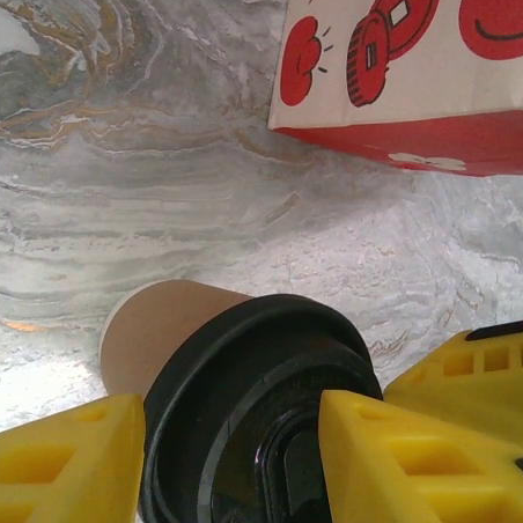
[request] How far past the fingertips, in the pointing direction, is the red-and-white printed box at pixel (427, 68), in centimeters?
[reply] To be level with the red-and-white printed box at pixel (427, 68), the gripper must still advance 9.7 cm.
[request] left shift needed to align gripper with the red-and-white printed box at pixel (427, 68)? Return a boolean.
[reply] false
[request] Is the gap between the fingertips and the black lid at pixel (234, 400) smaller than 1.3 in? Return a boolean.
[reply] true
